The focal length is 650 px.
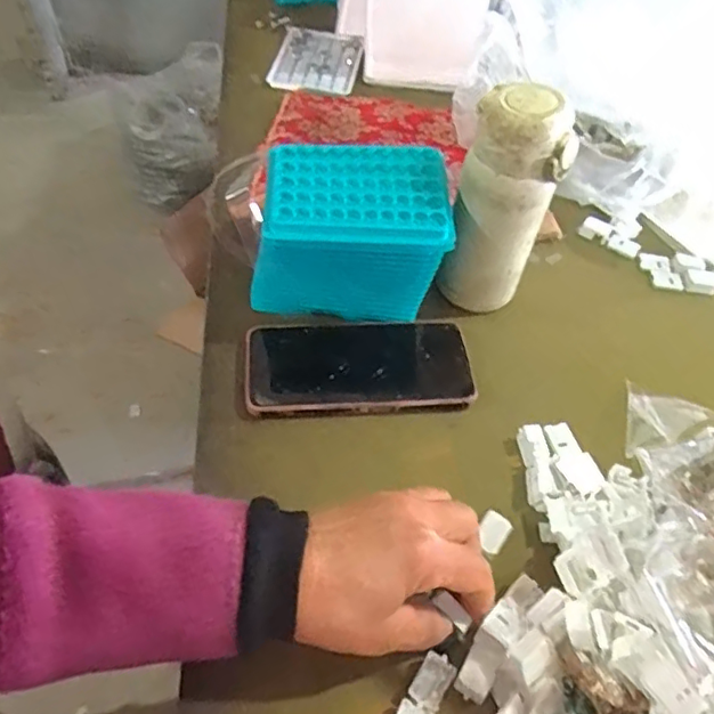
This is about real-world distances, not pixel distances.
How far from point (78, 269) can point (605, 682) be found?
1.512 meters

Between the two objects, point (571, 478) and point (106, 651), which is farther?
point (571, 478)

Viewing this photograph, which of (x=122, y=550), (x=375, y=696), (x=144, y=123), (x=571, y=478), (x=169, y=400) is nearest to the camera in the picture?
(x=122, y=550)

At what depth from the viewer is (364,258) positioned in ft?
1.512

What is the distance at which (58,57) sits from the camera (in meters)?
1.746

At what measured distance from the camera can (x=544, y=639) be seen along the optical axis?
1.151 feet

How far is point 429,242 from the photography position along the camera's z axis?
450 millimetres

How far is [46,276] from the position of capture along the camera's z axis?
4.927 ft

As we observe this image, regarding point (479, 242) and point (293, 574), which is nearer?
point (293, 574)

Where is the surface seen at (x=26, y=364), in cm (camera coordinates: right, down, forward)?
(-64.7, 1.5, 127.8)

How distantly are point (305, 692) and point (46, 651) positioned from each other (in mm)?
140

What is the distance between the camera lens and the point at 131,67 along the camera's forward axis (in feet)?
6.394

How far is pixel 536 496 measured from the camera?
43.2cm

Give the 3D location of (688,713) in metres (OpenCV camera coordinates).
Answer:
(0.159, 0.171, 0.313)

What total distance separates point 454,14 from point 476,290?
0.347 m

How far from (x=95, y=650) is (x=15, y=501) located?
3.15 inches

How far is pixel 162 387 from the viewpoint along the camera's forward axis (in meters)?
1.275

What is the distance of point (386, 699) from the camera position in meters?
0.354

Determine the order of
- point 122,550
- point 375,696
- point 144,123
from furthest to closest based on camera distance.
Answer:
1. point 144,123
2. point 375,696
3. point 122,550

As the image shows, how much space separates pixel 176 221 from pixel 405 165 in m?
0.831

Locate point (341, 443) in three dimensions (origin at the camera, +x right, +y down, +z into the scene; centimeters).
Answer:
(-1.1, 6.1, 46.3)

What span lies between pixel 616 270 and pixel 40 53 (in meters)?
1.754

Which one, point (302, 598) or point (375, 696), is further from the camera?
point (375, 696)
